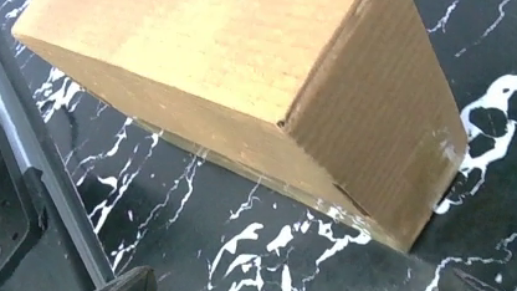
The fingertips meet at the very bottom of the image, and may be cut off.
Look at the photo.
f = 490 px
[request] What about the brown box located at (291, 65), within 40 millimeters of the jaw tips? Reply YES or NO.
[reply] NO
